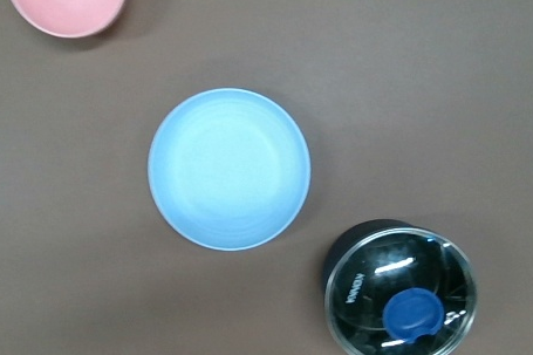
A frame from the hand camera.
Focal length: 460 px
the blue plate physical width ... 0.200 meters
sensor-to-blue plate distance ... 0.577 meters
